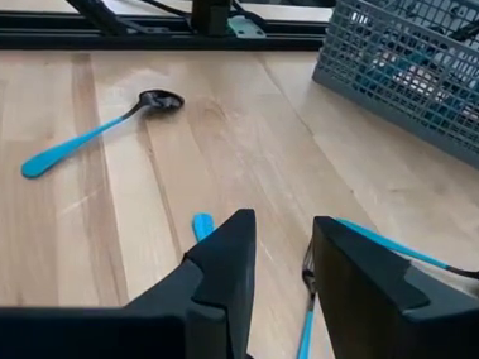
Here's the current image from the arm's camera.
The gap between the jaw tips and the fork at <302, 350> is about 21.7 cm.
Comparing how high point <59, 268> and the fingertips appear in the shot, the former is lower.
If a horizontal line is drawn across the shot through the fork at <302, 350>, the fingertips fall above it.
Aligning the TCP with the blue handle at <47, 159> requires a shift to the left.
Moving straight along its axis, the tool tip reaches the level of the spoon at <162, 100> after 36.4 cm.
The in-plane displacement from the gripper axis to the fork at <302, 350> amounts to 2.7 cm to the right and 17.6 cm down.
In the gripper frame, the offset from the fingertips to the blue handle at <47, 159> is 19.5 cm to the left, 8.2 cm down and 25.0 cm forward.
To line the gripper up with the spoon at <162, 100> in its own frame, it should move 11.0 cm to the left and 5.5 cm down.
